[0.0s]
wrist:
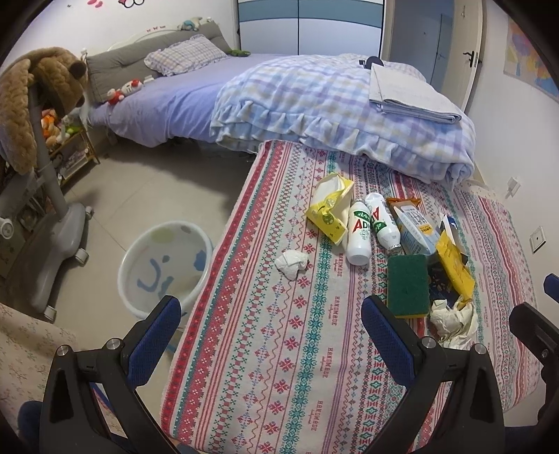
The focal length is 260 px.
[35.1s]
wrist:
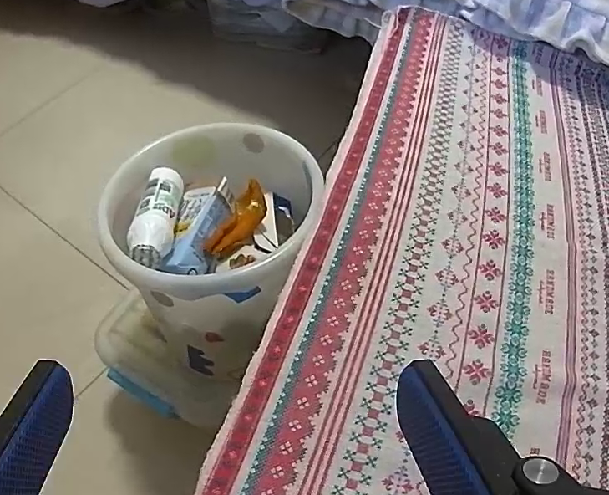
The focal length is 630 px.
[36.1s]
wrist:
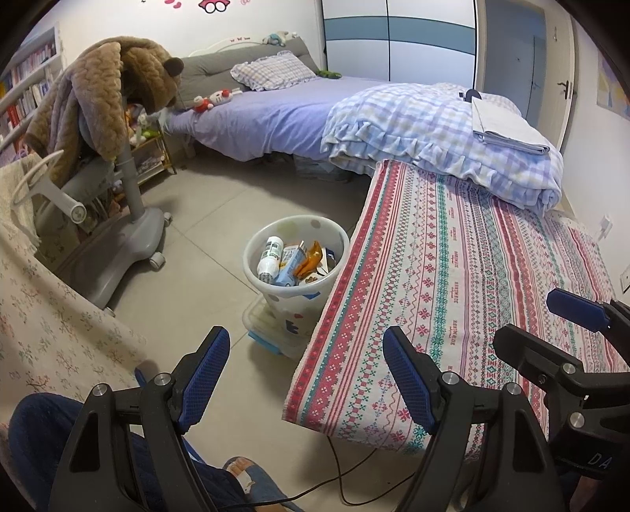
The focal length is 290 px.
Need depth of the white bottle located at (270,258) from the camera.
~17.3 inches.
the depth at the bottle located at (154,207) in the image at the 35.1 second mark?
~17.1 inches.
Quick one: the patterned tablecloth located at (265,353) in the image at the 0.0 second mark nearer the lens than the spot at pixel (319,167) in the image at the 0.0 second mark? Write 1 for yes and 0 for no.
1
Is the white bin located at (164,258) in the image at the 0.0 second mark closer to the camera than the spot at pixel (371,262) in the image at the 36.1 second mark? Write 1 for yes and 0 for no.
0
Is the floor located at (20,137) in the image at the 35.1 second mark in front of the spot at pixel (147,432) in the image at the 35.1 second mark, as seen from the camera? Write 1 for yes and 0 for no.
0
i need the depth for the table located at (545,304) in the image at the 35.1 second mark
~13.1 inches.
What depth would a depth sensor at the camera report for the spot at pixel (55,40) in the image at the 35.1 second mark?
~47.7 inches.
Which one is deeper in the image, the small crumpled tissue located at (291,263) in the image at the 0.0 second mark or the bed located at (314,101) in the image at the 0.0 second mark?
The bed.
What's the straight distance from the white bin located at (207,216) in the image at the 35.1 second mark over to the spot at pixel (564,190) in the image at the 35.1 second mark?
~11.9 inches.
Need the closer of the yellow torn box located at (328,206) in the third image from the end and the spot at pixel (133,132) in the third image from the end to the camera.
The yellow torn box located at (328,206) in the third image from the end.
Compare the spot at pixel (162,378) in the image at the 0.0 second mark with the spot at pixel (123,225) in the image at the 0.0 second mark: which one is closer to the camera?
The spot at pixel (162,378) in the image at the 0.0 second mark.
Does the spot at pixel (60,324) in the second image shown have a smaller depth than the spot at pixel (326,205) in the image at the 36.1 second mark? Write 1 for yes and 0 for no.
1
